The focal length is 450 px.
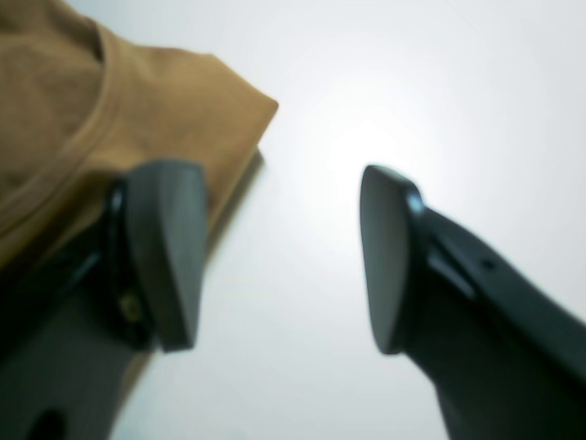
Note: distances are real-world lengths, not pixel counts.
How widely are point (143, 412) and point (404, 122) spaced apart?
20.0 cm

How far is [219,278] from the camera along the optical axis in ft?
0.717

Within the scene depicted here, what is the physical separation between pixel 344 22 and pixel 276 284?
173 millimetres

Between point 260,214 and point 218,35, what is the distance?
0.124 m

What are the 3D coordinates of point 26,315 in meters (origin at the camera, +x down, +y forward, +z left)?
(0.014, 0.065, 0.039)

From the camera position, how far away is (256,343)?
207mm

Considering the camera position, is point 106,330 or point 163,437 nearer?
point 106,330

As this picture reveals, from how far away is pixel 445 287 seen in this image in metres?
0.077

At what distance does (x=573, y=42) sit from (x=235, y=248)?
0.241 metres

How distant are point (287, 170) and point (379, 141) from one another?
54mm

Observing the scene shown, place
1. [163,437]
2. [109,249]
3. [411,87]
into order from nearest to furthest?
[109,249]
[163,437]
[411,87]

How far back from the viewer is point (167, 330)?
0.090m

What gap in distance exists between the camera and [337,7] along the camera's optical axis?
0.289 meters

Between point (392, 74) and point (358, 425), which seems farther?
point (392, 74)

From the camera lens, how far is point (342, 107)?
259 mm

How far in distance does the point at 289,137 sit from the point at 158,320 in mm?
177

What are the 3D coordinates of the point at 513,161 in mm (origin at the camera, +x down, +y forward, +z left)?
(-32, 247, -119)

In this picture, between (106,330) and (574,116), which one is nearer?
(106,330)

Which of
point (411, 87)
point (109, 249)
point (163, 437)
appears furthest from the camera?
point (411, 87)

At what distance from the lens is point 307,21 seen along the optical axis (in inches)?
11.20

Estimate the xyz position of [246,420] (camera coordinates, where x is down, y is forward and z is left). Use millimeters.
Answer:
(88, 193, 20)

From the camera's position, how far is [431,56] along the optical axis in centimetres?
27.4

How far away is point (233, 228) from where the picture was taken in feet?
0.751
